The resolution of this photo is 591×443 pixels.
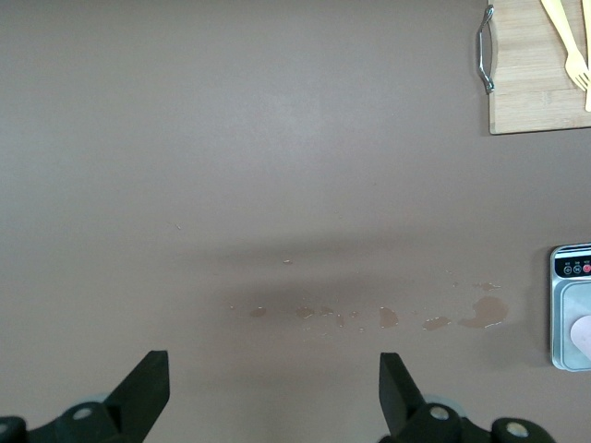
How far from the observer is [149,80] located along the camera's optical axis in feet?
1.701

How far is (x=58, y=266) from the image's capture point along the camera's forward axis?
22.06 inches

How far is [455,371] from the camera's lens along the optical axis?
1.922ft

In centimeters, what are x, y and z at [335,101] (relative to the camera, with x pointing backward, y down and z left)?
(-52.3, -18.3, -5.5)

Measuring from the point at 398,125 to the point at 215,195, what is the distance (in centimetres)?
29.2

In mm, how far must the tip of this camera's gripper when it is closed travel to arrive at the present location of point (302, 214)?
392

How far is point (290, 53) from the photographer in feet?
1.683

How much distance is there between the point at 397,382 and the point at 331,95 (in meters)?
0.468

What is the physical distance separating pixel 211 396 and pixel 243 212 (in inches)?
12.36

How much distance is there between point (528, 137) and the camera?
0.530 meters

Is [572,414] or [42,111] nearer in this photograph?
[42,111]

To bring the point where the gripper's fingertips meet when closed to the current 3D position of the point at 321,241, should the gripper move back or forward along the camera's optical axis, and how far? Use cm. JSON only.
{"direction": "forward", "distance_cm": 39.0}

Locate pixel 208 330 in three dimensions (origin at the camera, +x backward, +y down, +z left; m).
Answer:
(-0.576, 0.170, 0.145)

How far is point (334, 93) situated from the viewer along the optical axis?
521 mm

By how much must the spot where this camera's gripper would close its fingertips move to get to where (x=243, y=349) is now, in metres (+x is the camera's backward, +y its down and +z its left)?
(-0.416, 0.139, 0.079)

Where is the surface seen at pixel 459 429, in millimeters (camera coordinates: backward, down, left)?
(-98, 56, -44)

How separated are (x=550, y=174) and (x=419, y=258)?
0.767 feet

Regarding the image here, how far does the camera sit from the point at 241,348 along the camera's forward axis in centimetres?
58.0

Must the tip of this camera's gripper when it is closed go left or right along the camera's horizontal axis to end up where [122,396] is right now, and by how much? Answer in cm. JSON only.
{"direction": "left", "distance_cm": 4.7}

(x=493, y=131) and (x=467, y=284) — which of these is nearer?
(x=493, y=131)

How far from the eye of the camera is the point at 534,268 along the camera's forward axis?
1.836 feet

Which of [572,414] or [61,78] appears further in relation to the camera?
[572,414]

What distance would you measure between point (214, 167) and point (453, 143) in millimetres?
360

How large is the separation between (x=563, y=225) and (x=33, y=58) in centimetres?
83.1

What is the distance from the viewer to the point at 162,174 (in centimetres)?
53.9
